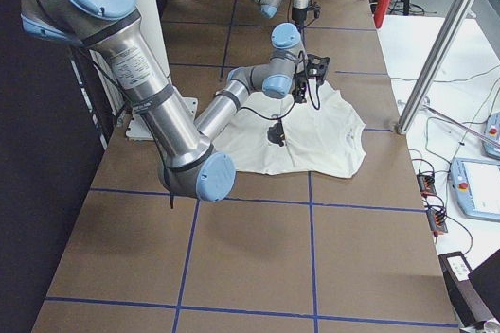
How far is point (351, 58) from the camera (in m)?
1.776
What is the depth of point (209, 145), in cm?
77.8
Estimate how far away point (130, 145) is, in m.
1.399
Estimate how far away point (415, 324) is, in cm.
99.5
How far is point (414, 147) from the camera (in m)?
1.544
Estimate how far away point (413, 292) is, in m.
1.049
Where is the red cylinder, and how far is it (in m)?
(380, 12), 2.038 m
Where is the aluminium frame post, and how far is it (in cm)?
(458, 17), 104.3 cm
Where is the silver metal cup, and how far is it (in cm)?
(491, 329), 106.7 cm
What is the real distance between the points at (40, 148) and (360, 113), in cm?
122.3
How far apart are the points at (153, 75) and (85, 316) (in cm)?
72.0
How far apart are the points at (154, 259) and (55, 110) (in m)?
0.551
